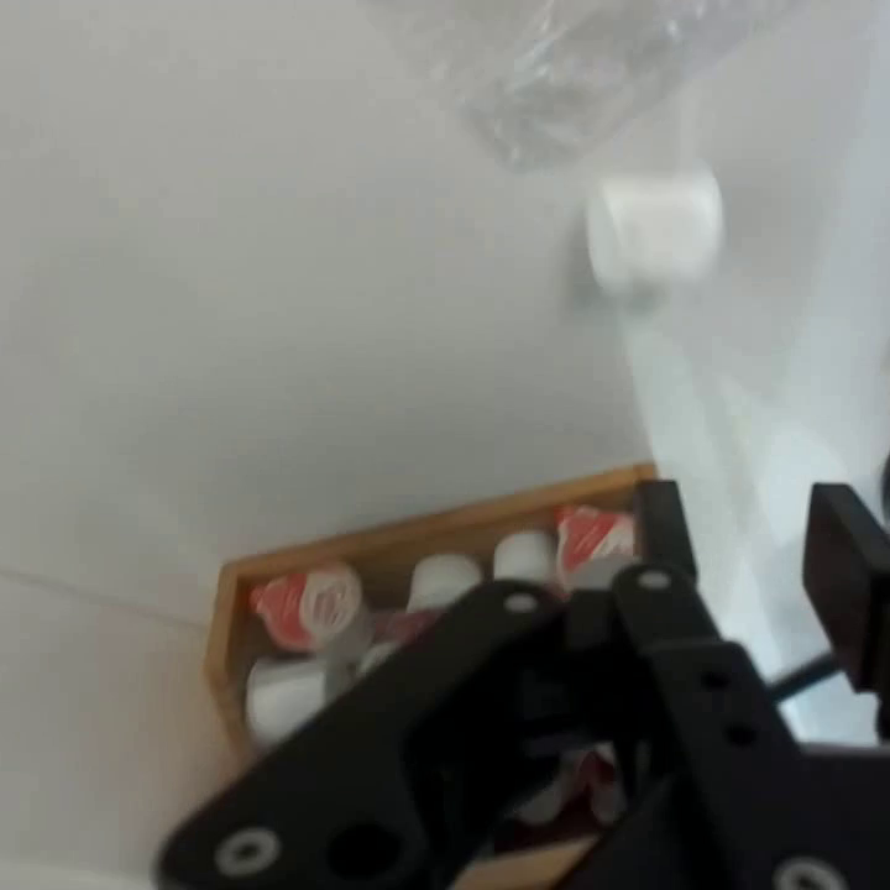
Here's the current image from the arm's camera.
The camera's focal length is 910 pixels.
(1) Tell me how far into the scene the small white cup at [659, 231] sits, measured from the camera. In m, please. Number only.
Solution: 0.260
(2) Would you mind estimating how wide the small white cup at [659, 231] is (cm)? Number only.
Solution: 4.0
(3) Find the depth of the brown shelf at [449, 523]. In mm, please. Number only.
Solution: 334
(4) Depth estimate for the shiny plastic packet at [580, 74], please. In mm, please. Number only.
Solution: 223
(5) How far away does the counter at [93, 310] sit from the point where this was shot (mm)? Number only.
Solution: 255
